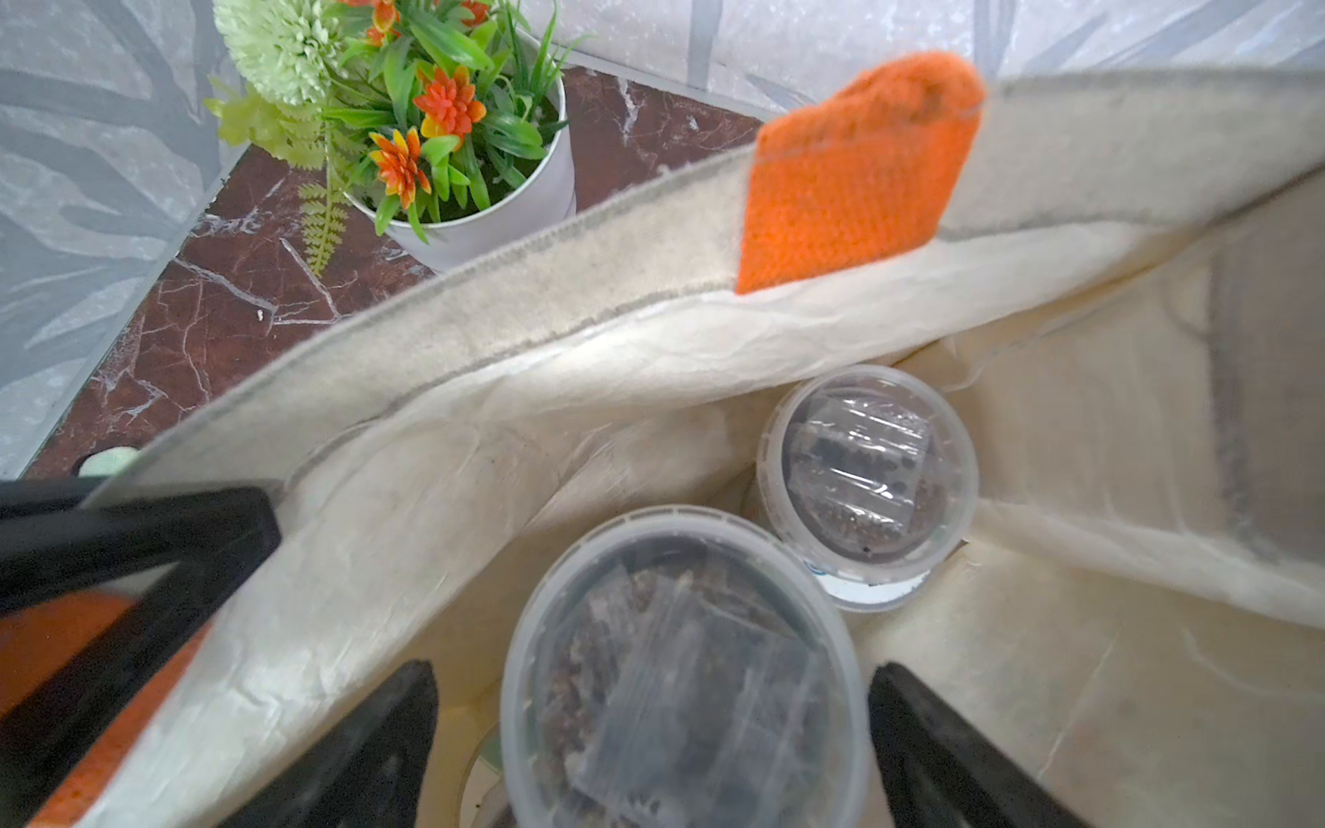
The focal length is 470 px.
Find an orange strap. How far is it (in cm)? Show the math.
Position in the image: (858, 162)
Edges: (832, 97), (880, 258)
Apparent span = sqrt((880 - 832)^2 + (258 - 97)^2) = 168 px
Actual span: about 2.9 cm
Depth = focal length * actual span / apparent span = 470 * 2.9 / 168 = 8.1 cm
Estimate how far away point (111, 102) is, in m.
0.37
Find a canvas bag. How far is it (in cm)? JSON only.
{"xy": [563, 386], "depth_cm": 11.6}
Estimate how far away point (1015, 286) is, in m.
0.10
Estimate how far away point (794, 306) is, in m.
0.10
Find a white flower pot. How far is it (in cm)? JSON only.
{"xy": [540, 205], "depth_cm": 25.4}
